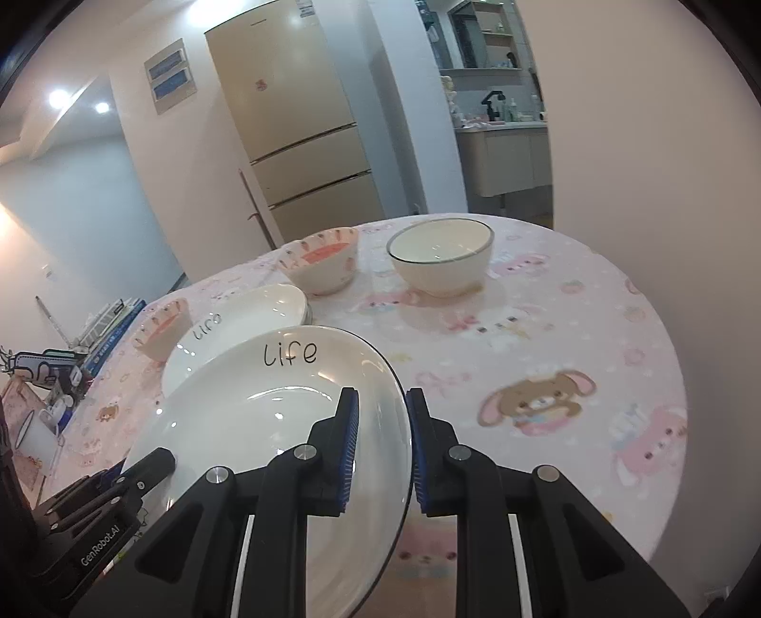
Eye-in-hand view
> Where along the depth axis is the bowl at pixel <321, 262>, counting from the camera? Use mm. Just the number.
339
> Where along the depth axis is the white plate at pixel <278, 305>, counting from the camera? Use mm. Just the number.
351
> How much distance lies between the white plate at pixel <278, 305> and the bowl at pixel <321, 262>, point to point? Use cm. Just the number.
7.7
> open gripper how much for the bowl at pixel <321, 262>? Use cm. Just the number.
9.5
